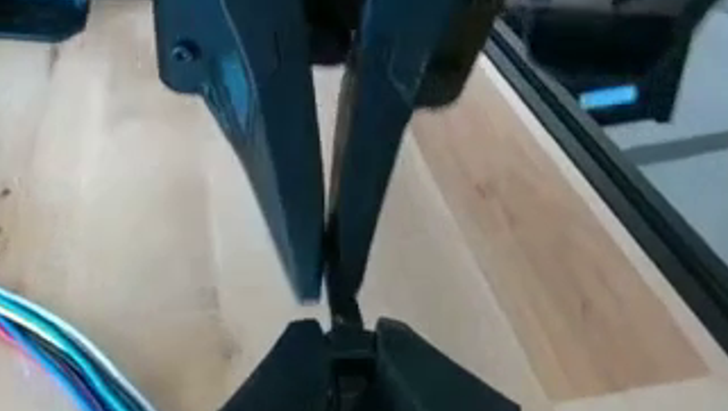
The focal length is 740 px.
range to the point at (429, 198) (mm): 278
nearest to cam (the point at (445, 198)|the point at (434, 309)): point at (434, 309)
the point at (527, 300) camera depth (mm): 235
